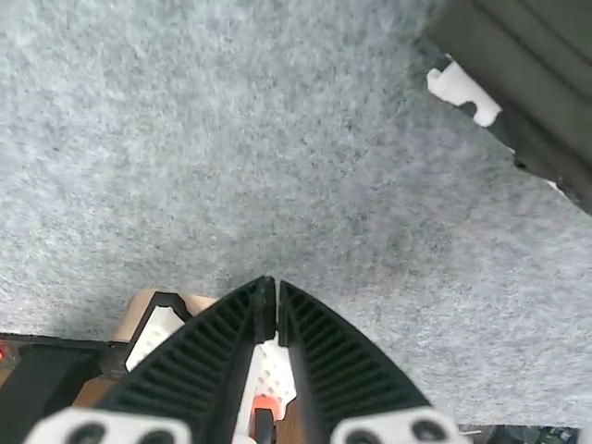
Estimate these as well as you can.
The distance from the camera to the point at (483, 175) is 171 mm.
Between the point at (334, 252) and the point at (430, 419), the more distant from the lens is the point at (334, 252).
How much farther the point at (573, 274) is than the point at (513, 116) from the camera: 70 mm.
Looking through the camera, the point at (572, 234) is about 182 mm away.
